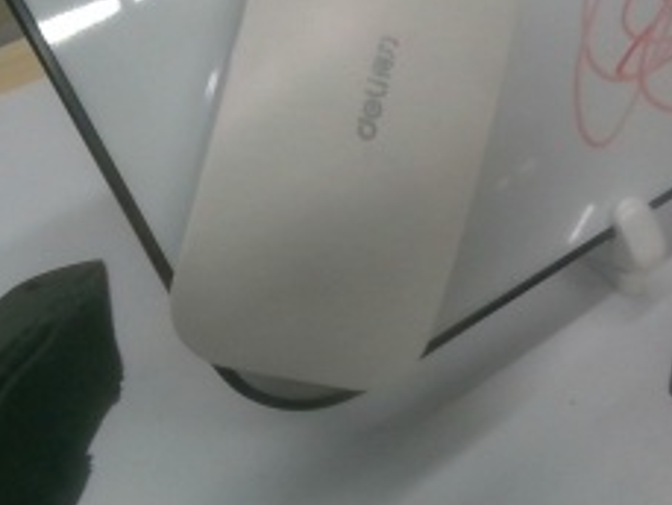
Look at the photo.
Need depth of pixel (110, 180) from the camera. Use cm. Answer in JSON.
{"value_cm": 15.0}

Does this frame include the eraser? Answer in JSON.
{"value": true}

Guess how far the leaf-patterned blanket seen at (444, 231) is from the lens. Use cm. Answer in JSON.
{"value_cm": null}

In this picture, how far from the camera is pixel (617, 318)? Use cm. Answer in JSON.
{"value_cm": 20.6}

